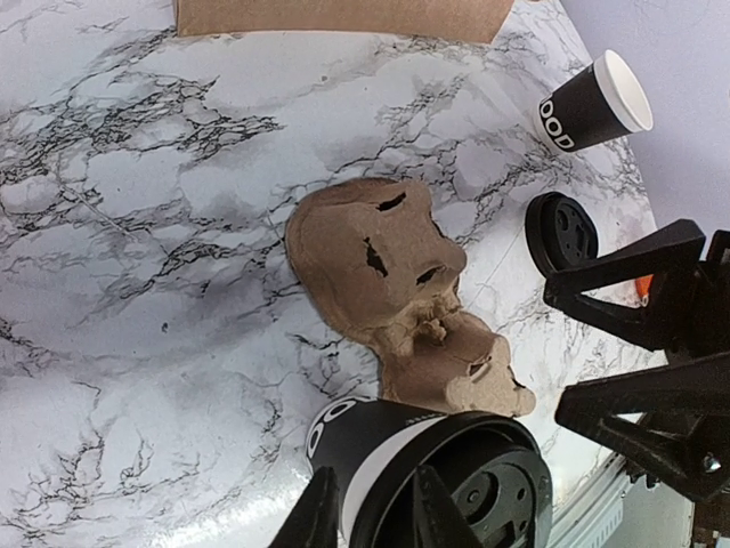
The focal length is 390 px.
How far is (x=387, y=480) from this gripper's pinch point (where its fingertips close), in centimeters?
1.7

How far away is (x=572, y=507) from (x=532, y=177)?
1.119ft

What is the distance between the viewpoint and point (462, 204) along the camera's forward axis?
0.293m

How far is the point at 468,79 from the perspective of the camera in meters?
0.326

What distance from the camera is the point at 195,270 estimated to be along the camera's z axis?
0.198 m

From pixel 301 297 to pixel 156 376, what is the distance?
0.095 metres

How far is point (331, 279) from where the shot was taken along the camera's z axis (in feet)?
0.717

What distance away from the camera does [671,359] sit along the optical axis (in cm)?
15.0

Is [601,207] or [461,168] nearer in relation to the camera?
[461,168]

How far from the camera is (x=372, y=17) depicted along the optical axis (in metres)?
0.264

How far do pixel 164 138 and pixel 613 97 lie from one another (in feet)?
1.166

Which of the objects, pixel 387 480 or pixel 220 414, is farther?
pixel 220 414

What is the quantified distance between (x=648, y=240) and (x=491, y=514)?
13.1cm

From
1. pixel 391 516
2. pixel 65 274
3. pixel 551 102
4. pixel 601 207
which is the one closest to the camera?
pixel 391 516

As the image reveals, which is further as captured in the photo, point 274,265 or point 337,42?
point 337,42

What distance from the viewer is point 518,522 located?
0.116 metres

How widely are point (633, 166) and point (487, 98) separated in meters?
0.333

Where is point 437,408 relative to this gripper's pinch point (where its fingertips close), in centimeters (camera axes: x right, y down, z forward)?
(3.6, 1.8, 11.4)

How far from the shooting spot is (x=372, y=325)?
0.735 feet

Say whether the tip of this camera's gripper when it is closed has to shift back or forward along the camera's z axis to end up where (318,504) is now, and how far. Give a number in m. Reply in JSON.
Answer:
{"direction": "back", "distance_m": 0.019}

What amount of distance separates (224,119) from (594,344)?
0.395m

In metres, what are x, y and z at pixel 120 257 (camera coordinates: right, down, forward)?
(-0.136, -0.013, 0.178)

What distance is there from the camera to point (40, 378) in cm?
14.8

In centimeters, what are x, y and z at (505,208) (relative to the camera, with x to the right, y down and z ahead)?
(11.6, -6.3, 31.7)

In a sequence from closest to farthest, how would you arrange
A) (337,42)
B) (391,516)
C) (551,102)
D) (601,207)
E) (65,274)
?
(391,516) → (65,274) → (337,42) → (551,102) → (601,207)

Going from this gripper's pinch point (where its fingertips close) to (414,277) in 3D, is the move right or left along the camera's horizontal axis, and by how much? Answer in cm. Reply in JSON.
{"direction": "right", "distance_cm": 2.2}

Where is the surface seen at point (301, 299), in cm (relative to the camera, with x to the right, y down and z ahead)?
(-4.1, 1.1, 22.3)
